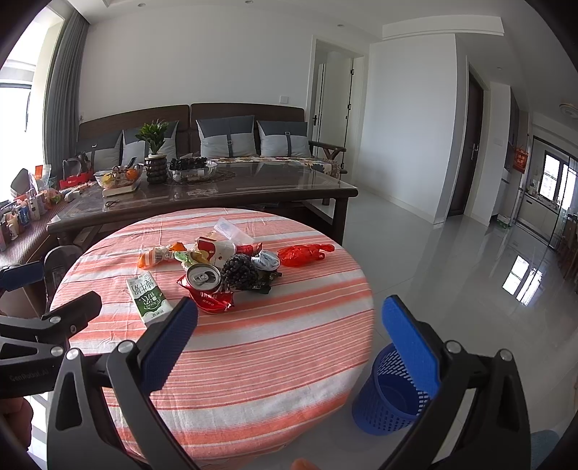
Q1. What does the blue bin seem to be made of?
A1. plastic

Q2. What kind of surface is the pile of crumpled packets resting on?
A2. a round striped table

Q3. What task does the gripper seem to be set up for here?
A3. clearing up litter

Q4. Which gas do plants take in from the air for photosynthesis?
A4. carbon dioxide

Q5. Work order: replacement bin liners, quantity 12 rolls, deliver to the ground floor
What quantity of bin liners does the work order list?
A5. 12 rolls

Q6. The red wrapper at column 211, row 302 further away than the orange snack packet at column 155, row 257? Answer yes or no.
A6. No

